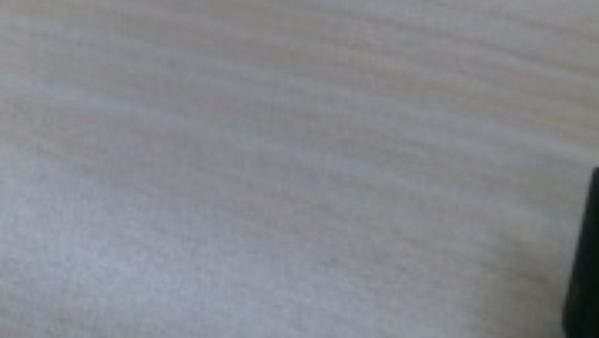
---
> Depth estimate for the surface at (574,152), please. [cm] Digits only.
12.3
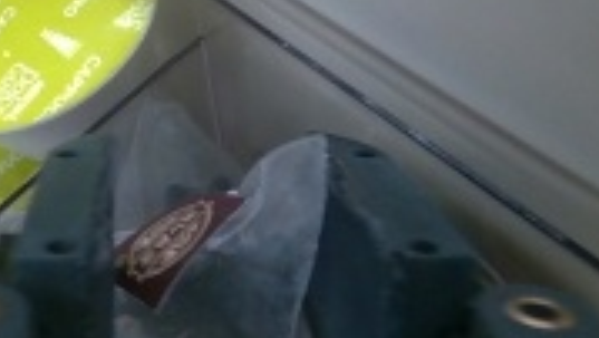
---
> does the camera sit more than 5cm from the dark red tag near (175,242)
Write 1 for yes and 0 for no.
1
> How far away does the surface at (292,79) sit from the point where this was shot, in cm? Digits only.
11.4
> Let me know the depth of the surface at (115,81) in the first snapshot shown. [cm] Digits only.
11.4
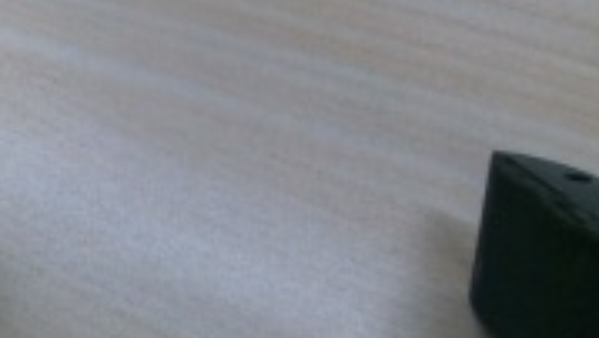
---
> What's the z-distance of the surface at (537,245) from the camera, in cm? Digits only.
8.7
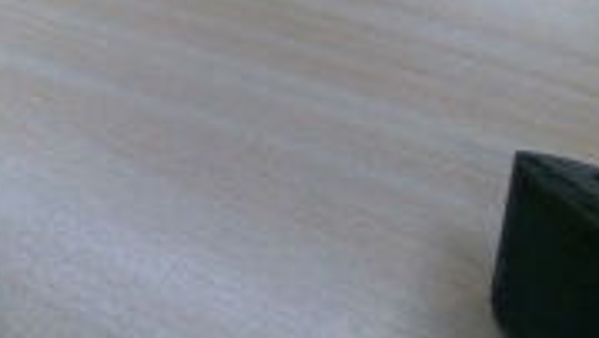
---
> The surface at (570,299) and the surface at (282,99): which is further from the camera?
surface at (282,99)
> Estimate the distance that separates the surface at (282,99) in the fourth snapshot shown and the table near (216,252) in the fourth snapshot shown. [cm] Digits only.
3.0
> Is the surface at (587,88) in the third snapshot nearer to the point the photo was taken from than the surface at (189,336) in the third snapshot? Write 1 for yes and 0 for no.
0
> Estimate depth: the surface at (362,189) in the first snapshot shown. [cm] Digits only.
11.4
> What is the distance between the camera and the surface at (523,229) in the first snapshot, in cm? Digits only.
11.6
